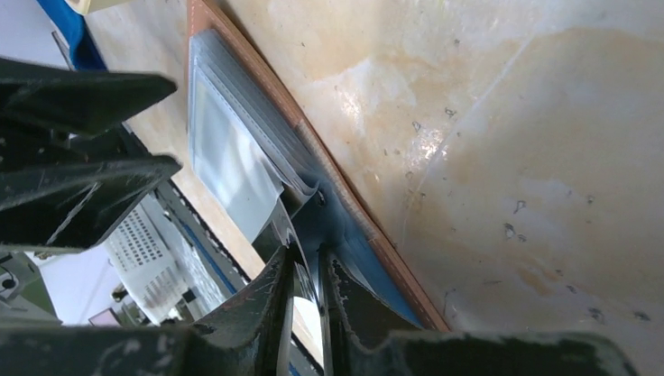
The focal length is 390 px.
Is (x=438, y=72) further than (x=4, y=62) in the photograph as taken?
No

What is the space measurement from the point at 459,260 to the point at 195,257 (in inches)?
18.40

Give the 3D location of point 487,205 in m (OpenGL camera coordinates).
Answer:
(0.032, -0.004, -0.081)

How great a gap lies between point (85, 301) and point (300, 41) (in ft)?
14.861

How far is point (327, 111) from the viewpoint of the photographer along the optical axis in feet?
0.365

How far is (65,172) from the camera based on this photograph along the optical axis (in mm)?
163

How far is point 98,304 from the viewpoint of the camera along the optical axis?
12.145 feet

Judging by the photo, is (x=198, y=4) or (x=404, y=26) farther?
(x=198, y=4)

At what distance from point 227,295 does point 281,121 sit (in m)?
0.347

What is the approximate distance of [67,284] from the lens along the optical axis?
3.805 m

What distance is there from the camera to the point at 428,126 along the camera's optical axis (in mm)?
84

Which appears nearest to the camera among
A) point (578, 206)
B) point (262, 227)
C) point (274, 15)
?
point (578, 206)

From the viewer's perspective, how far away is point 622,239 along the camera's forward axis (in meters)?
0.063

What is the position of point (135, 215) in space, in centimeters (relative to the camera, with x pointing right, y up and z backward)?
(-44.4, -6.2, -86.3)

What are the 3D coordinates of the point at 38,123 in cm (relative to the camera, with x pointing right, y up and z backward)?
(-15.1, 3.3, -19.4)

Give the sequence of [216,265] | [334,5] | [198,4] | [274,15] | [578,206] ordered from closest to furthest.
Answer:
[578,206] < [334,5] < [274,15] < [198,4] < [216,265]

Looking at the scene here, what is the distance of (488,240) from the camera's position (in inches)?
3.38

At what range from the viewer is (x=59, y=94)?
0.592 ft

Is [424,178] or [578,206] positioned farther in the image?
[424,178]

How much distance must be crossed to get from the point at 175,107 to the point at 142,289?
2.172 feet

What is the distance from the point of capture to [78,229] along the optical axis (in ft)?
0.651

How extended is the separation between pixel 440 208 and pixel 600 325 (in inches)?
1.49
